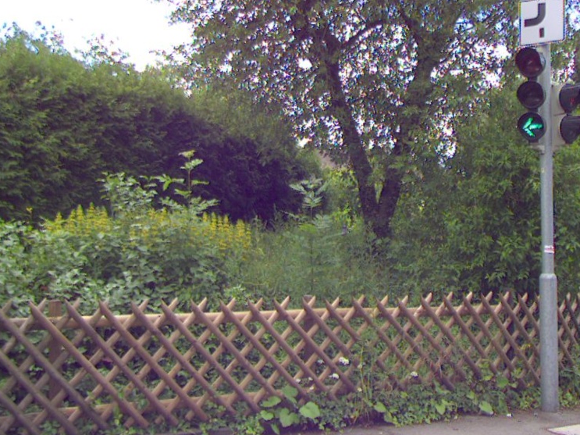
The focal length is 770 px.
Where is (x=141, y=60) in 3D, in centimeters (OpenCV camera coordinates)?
(-191, -193, 992)

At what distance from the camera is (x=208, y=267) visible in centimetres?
683

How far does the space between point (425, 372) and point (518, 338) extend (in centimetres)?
106

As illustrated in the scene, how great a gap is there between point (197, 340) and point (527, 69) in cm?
378

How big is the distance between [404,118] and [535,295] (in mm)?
3458

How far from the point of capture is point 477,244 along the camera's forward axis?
8196 millimetres

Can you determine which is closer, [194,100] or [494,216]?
[494,216]

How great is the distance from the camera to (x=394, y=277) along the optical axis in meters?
8.76

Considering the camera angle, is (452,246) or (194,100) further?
(194,100)

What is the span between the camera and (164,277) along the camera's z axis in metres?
6.64

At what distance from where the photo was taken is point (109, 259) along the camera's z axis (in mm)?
6752

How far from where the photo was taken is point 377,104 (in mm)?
11844

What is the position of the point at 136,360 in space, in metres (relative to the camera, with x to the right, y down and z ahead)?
(-1.22, 1.09, 6.05)

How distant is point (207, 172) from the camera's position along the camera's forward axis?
40.5 ft

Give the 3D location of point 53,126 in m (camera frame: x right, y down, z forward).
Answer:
(-2.91, -1.07, 9.43)

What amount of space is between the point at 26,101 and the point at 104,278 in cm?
361

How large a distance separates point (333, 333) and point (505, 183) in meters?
2.65

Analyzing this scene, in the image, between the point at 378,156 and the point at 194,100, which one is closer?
the point at 378,156

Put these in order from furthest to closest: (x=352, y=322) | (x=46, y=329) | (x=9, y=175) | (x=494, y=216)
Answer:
(x=9, y=175), (x=494, y=216), (x=352, y=322), (x=46, y=329)

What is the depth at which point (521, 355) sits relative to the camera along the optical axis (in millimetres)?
7536

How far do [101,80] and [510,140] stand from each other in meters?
5.31

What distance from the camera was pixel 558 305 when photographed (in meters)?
8.43

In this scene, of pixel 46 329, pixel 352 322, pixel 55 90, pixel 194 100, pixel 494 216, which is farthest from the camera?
pixel 194 100
